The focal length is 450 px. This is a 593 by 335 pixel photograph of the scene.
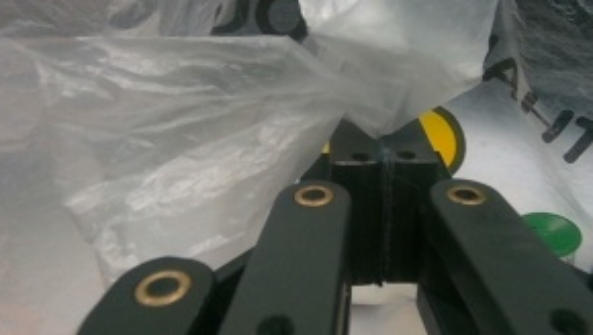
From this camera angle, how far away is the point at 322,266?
0.063 m

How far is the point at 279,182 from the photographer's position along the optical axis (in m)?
0.133

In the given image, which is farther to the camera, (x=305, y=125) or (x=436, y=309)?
(x=305, y=125)

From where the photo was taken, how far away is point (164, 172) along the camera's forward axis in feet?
0.484

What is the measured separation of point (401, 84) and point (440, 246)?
0.047m

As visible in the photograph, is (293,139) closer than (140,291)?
No

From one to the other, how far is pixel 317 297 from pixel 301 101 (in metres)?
0.077

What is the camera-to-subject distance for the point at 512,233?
6.7 cm

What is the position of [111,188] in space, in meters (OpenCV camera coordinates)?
(-0.060, 0.007, 0.152)

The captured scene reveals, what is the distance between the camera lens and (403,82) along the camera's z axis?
0.107 meters

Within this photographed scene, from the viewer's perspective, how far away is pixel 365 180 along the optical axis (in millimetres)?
91

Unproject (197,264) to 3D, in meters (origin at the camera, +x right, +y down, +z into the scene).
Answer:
(-0.014, 0.014, 0.067)

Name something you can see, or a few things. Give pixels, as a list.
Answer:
- green cap [553, 229]
- film [164, 97]

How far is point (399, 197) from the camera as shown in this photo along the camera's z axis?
9.2 cm

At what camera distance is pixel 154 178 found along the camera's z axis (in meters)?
0.148

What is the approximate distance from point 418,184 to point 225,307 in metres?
0.045

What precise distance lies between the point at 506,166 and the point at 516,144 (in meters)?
0.021

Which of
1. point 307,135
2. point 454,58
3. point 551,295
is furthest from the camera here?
point 307,135
